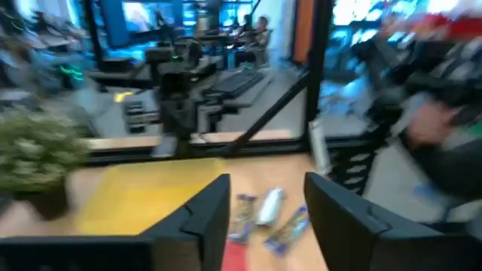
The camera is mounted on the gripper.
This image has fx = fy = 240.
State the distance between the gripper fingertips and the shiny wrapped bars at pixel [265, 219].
387 mm
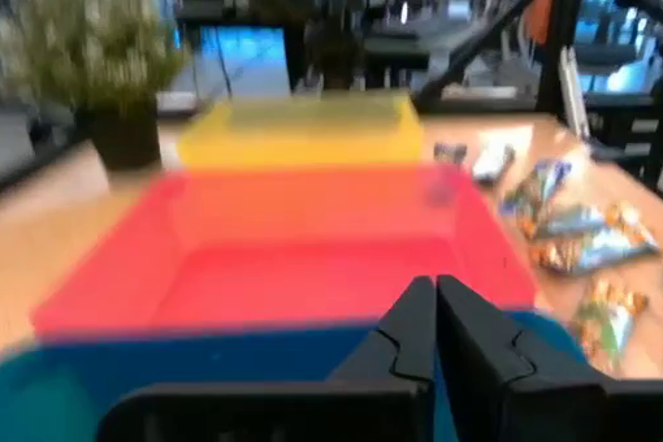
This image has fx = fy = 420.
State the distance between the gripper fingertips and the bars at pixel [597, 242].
294 mm
